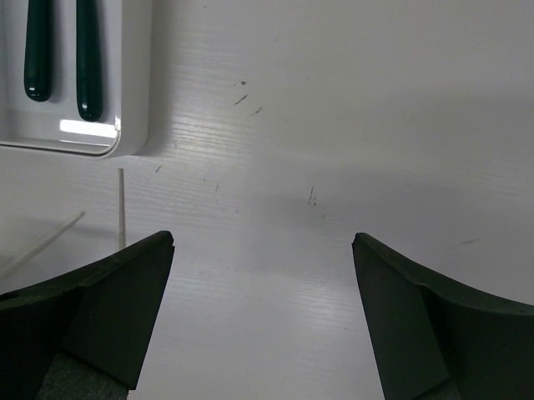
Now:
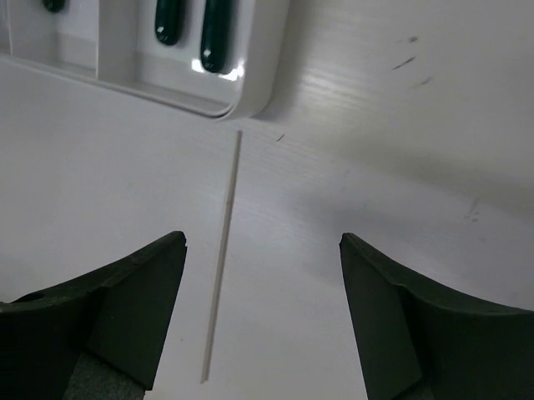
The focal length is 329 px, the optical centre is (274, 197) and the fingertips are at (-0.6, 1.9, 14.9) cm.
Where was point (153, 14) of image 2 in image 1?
[22, 76]
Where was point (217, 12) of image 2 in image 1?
[88, 72]
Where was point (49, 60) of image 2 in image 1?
out of view
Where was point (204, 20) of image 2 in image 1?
[76, 78]
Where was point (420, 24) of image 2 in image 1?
[244, 72]
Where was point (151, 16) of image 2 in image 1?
[20, 77]
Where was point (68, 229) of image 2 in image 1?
out of view
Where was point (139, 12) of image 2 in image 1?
[5, 74]
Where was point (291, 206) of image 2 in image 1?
[177, 223]
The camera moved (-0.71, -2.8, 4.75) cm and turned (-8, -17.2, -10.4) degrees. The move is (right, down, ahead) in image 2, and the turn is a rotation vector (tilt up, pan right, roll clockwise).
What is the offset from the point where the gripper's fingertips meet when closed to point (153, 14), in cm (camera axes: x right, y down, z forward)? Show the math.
Match in image 1: (22, 76)
Lens distortion: small, but the parallax is too slight for a reliable depth
Depth ≈ 20.7 cm
Right of the camera ≈ -7.7 cm
Down from the camera ≈ -11.7 cm
Offset = (right, down, depth) - fingertips = (-7.7, -11.7, 20.7) - (-0.6, 1.9, 14.9) = (-7.1, -13.6, 5.8) cm
Between the fingers? no
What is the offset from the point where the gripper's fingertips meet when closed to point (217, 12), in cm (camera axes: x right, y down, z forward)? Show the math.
Match in image 1: (88, 72)
Lens distortion: small
Corrected for the turn = (88, 72) rotated by (8, 17.2, 10.4) degrees = (222, 10)
Disparity in x = 222 - 217 = 5 px, too small to triangulate
Depth ≈ 18.1 cm
Right of the camera = (x - centre x) × depth / focal length = (217 - 274) × 18.1 / 329 = -3.1 cm
Down from the camera = (y - centre y) × depth / focal length = (12 - 197) × 18.1 / 329 = -10.2 cm
Offset = (right, down, depth) - fingertips = (-3.1, -10.2, 18.1) - (-0.6, 1.9, 14.9) = (-2.5, -12.1, 3.2) cm
Between the fingers? no
